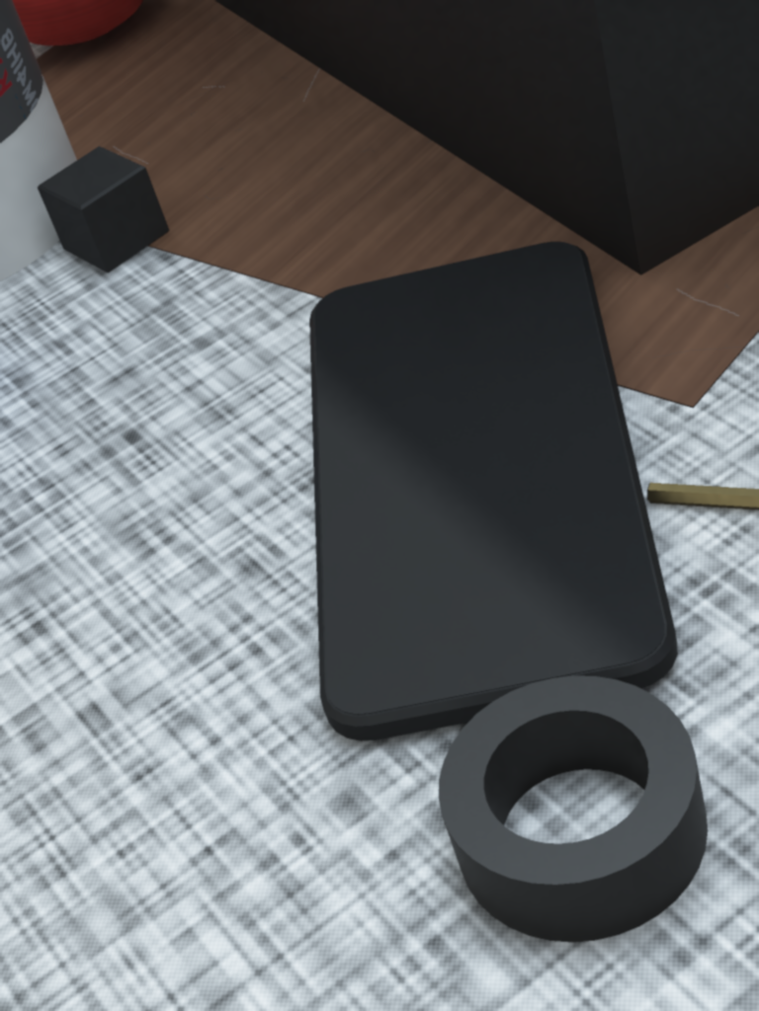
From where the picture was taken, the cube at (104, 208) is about 0.536 metres away.
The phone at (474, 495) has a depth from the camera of 0.423 metres.
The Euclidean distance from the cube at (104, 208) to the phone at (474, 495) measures 0.177 metres.
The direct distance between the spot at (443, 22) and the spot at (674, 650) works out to 0.216 metres.
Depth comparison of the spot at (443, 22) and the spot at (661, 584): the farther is the spot at (443, 22).
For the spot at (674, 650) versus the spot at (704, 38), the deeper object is the spot at (704, 38).
